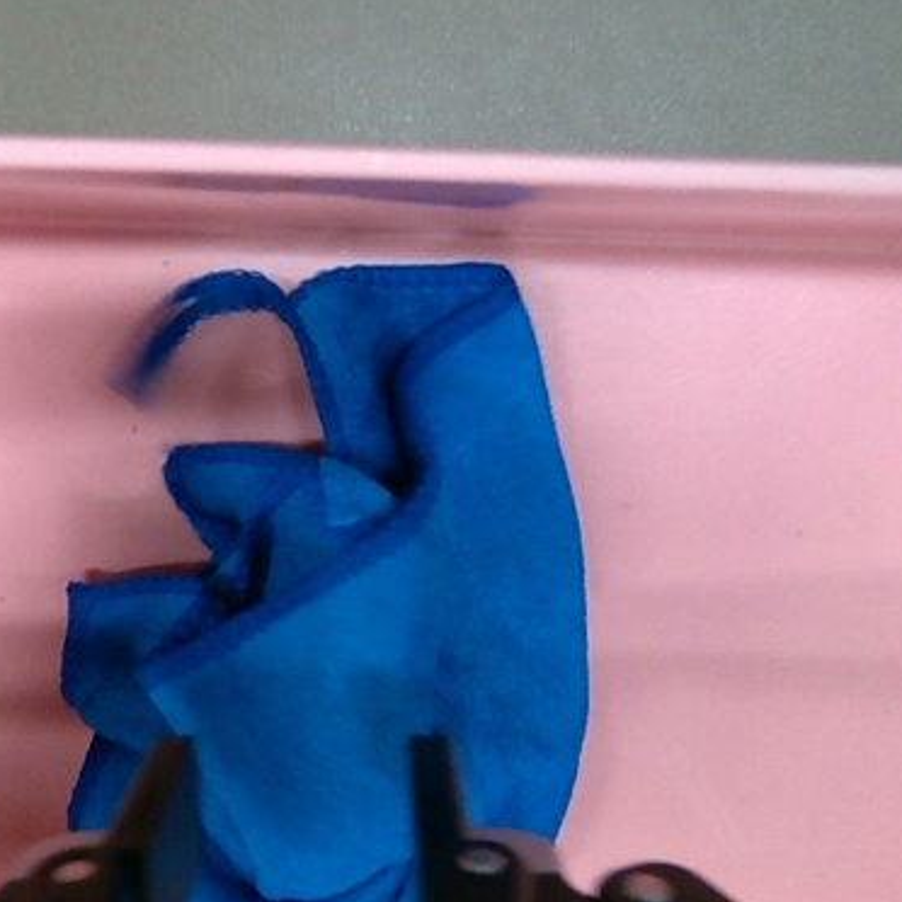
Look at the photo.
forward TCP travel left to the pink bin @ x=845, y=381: 7.1 cm
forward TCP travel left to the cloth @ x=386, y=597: 4.0 cm
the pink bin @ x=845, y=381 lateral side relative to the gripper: Right
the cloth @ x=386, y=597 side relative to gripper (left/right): Right
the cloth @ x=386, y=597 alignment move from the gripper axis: Right by 1.6 cm, up by 2.3 cm
